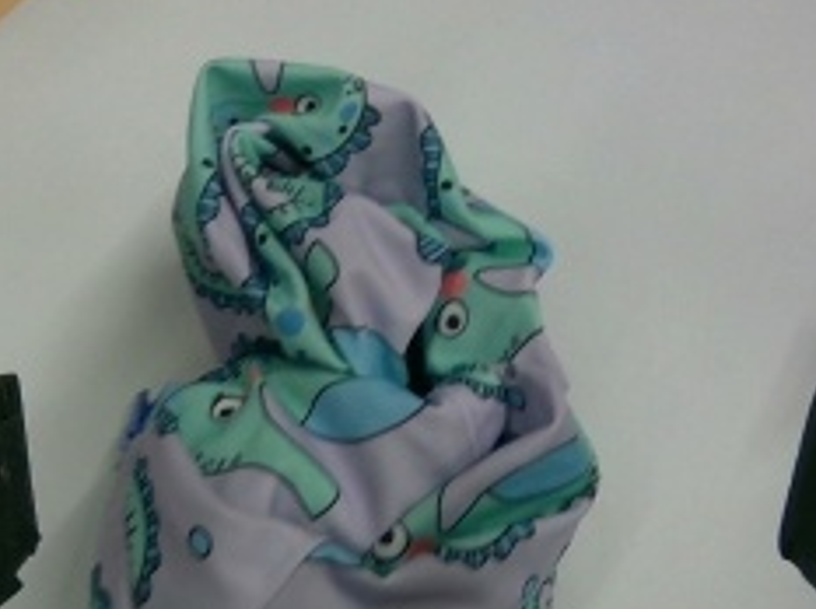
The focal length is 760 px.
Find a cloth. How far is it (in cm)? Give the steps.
Location: (358, 477)
Edge pixels: (194, 382), (594, 467)
Span in the image = √((594 − 194)² + (467 − 382)²) = 409 px
True span ≈ 9.5 cm
Distance = focal length × true span ÷ span in the image = 760 × 9.5 ÷ 409 = 17.7 cm
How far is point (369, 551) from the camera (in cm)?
16.0
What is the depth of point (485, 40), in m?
0.315
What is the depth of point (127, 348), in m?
0.259
